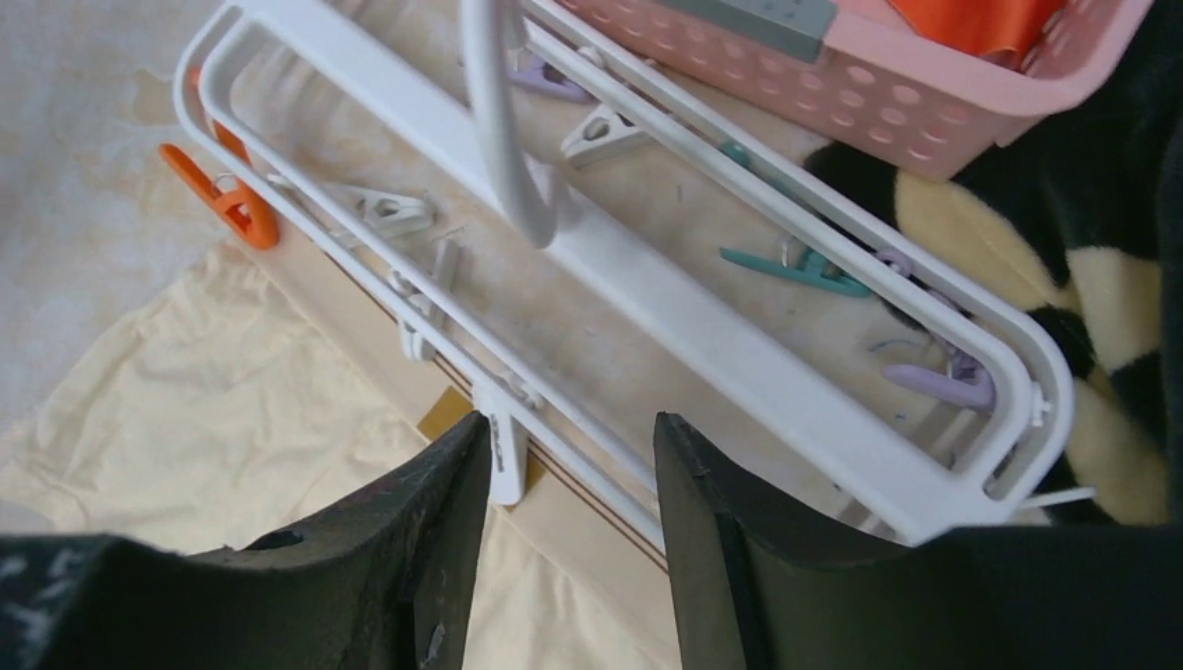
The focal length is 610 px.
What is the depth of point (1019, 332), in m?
0.195
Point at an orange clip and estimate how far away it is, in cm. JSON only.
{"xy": [253, 222], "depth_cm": 27.4}
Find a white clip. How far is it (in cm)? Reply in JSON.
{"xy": [606, 136], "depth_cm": 26.0}
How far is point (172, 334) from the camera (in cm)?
29.3
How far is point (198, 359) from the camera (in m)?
0.287
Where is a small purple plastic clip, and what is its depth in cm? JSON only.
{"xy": [536, 77], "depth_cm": 26.2}
